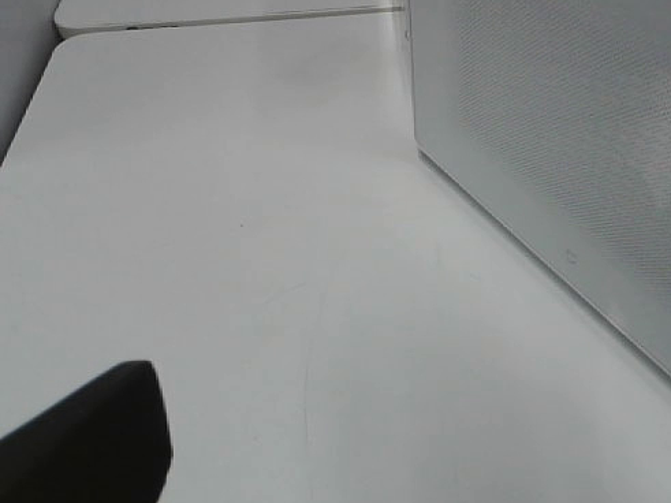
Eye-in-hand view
Relative to the gripper, the white box-shaped microwave oven is on the right.
The approach-axis offset between the TCP and the white box-shaped microwave oven is 216 mm.
For the arm to point straight at the white box-shaped microwave oven, its up/down shift in the gripper's own frame is 20 mm up.
